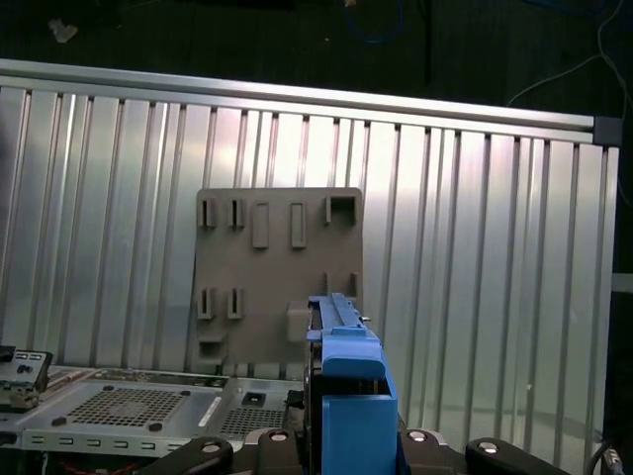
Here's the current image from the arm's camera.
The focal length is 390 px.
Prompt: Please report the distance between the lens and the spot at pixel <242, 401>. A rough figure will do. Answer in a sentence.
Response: From the viewpoint of this photo, the spot at pixel <242, 401> is 0.43 meters away.

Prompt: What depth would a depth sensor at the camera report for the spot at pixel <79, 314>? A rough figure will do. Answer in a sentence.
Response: Relative to the camera, the spot at pixel <79, 314> sits at a depth of 0.49 meters.

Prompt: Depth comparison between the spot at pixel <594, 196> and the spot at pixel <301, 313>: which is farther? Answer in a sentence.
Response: Between the spot at pixel <594, 196> and the spot at pixel <301, 313>, the one lying at greater depth is the spot at pixel <594, 196>.

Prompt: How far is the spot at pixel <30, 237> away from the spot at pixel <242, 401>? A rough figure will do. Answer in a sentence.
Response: The distance from the spot at pixel <30, 237> to the spot at pixel <242, 401> is 0.34 meters.

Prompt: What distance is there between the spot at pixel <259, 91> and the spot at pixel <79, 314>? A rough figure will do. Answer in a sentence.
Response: The distance separating the spot at pixel <259, 91> and the spot at pixel <79, 314> is roughly 0.36 meters.

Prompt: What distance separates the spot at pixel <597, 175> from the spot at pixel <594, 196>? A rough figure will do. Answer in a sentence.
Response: In the real scene, the spot at pixel <597, 175> and the spot at pixel <594, 196> are separated by 0.03 meters, point to point.

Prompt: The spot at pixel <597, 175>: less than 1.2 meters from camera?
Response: yes

